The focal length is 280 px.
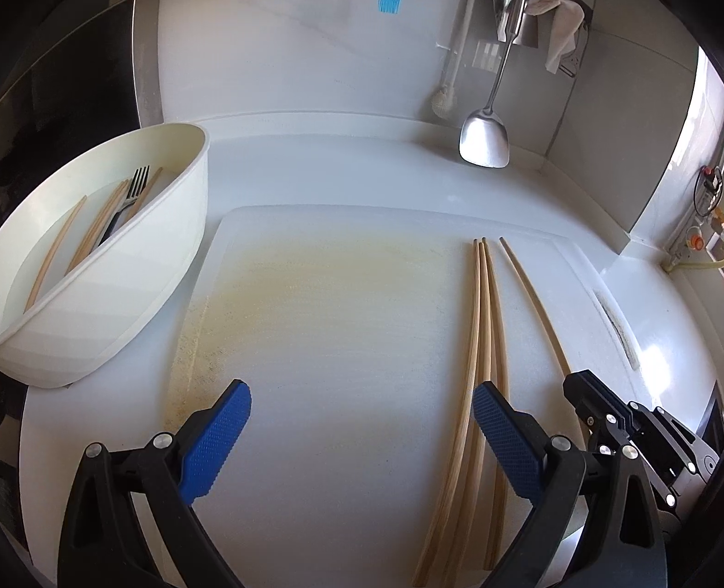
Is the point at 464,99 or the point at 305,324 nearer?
the point at 305,324

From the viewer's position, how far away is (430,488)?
10.2cm

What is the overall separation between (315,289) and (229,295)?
0.05 meters

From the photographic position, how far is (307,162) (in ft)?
1.01

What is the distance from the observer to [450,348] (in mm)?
153

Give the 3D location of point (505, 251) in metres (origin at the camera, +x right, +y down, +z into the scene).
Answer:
(0.127, -0.038, 0.226)

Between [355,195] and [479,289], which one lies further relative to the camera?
[355,195]

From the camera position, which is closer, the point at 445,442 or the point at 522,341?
the point at 445,442

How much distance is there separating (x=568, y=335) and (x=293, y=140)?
0.41 metres

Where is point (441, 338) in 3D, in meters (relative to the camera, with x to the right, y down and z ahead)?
(0.046, 0.026, 0.157)

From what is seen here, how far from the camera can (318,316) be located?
0.16m

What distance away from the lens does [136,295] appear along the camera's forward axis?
11.7cm

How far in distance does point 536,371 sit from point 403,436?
0.320ft

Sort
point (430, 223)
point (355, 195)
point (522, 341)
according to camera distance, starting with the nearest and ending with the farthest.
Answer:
point (522, 341), point (430, 223), point (355, 195)

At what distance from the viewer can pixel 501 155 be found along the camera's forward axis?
373mm

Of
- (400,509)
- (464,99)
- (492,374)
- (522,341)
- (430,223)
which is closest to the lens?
(400,509)

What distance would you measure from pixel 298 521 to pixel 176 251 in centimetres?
15.8

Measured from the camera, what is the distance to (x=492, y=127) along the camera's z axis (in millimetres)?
345

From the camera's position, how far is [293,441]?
11.1 centimetres

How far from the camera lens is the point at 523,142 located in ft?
1.46

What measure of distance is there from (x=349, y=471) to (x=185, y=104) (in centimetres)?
50.9

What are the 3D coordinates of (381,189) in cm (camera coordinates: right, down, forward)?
(2.0, -11.0, 28.0)

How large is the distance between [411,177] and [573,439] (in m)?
0.31
